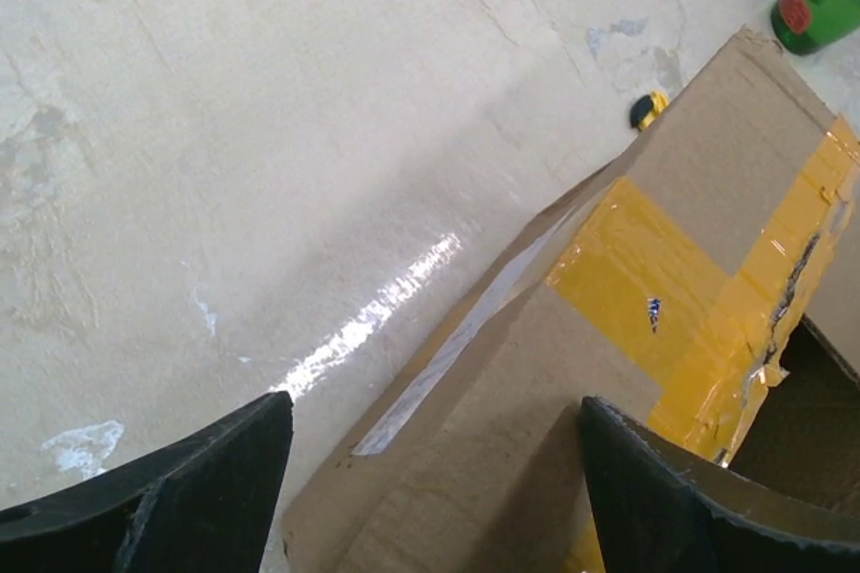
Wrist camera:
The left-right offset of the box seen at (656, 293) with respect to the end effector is 66 mm right.
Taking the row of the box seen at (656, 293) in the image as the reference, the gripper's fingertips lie below it.
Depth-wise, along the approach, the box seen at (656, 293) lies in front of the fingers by 35 mm.
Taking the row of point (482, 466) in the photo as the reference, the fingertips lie above it.
